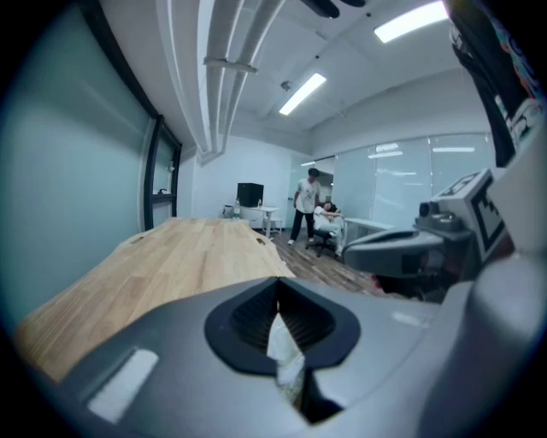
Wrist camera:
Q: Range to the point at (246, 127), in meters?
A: Estimated at 3.144m.
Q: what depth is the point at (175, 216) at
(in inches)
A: Maybe 74.4in.
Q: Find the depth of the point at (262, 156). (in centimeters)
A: About 346.1cm from the camera.
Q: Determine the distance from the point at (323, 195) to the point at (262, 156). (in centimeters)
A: Estimated: 257.5cm.
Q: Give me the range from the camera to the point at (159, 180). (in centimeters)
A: Approximately 133.9cm.
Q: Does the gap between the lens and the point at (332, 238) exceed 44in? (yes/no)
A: yes
